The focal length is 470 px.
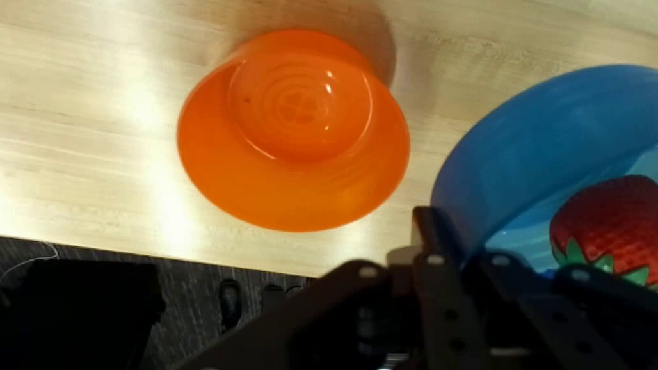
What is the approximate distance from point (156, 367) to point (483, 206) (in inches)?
126.61

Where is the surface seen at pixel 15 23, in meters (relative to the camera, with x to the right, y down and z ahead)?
(-0.160, -0.083, 0.253)

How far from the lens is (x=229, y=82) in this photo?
0.268 meters

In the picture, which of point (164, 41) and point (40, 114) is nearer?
point (164, 41)

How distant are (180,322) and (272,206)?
2.525 meters

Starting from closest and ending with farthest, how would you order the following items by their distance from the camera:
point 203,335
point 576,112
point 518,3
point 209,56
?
point 576,112 → point 518,3 → point 209,56 → point 203,335

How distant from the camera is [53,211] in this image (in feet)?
1.153

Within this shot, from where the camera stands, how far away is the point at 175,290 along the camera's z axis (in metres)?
2.380

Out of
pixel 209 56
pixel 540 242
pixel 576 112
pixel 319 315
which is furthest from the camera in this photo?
pixel 209 56

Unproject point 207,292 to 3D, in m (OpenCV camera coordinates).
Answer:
(-0.606, 0.536, 2.385)

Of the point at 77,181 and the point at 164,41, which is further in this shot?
the point at 77,181

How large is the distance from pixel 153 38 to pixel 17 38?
0.071 m

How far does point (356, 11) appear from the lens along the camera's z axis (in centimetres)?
24.3

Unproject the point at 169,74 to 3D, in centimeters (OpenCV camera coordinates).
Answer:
(-8.9, -6.2, 27.0)

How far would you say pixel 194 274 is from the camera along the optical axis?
7.497 ft

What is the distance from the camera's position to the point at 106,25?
0.252 metres

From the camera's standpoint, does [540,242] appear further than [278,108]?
No

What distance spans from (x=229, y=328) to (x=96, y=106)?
2.441m

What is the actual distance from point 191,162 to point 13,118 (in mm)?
126

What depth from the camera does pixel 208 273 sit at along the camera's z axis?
2.274 meters

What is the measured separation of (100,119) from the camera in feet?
0.961

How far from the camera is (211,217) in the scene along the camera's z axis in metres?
0.355

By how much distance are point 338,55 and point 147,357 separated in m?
3.030
